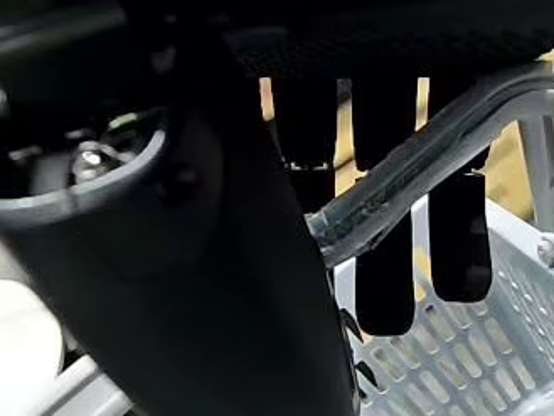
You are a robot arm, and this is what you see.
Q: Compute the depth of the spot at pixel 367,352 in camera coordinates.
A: 0.363 meters
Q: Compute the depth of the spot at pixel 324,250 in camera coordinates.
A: 0.097 meters
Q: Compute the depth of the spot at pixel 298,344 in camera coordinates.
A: 0.068 meters
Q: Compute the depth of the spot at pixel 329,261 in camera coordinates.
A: 0.098 meters
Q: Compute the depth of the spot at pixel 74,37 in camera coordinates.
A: 0.054 meters
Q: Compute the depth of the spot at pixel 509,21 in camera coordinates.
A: 0.061 meters
